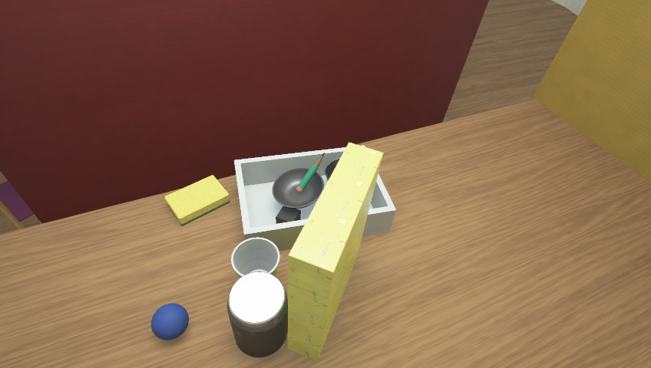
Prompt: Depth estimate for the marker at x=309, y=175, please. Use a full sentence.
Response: The scene depth at the marker at x=309, y=175 is 78.4 centimetres.

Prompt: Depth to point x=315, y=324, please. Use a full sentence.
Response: Looking through the camera, point x=315, y=324 is about 50.8 centimetres away.

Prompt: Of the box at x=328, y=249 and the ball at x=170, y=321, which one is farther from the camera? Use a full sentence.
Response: Ranking the ball at x=170, y=321 and the box at x=328, y=249 by depth, the farther comes out as the ball.

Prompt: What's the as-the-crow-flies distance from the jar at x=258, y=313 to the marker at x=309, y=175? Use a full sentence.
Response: As the crow flies, the jar at x=258, y=313 to the marker at x=309, y=175 is 33.7 centimetres.

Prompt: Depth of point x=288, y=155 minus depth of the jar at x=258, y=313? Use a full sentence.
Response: Point x=288, y=155 sits deeper in the scene than the jar at x=258, y=313, by 30.9 centimetres.

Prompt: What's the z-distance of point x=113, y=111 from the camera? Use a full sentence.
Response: The distance between the lens and point x=113, y=111 is 100.5 centimetres.

